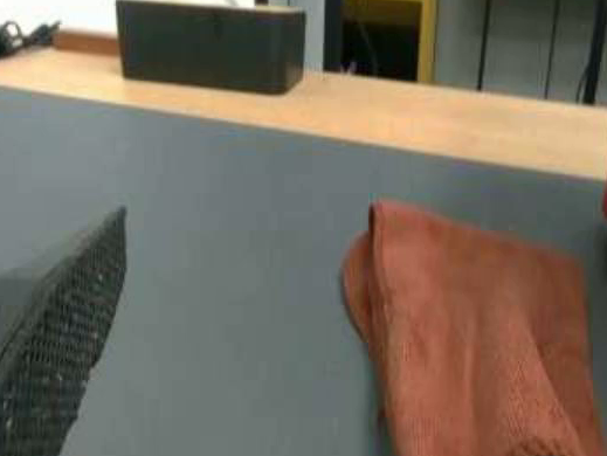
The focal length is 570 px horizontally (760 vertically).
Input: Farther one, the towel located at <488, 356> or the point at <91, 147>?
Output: Looks like the point at <91, 147>.
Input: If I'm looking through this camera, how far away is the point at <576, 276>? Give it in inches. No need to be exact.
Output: About 13 inches from the camera.
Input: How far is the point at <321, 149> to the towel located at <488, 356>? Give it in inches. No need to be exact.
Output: It comes to 13 inches.
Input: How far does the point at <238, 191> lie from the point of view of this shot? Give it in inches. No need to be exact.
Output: Roughly 19 inches.
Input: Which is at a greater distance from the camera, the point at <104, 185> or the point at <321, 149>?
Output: The farther one is the point at <321, 149>.
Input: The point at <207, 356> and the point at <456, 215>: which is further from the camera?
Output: The point at <456, 215>, by depth.
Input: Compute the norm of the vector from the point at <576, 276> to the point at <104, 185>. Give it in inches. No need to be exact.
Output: That's roughly 14 inches.
